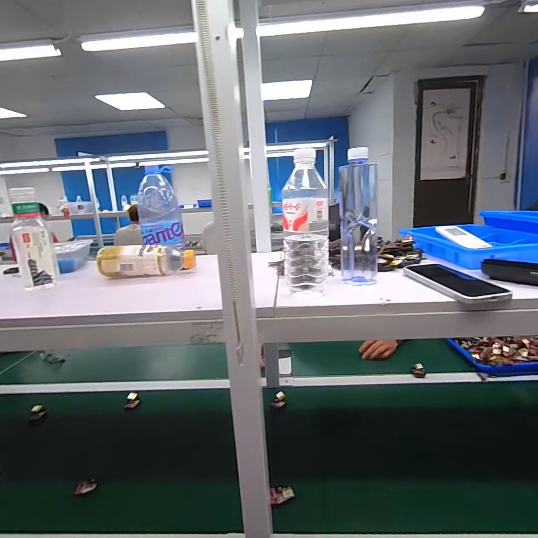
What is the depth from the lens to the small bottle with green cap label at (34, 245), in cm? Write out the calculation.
Edges: (26, 188), (37, 288)
Physical size across the line of sight ≈ 20.7 cm
Size in the image = √((37 - 26)² + (288 - 188)²) = 101 px
Focal length ≈ 310 px
Distance from the camera = focal length × physical size / size in the image = 310 × 20.7 / 101 = 63.5 cm
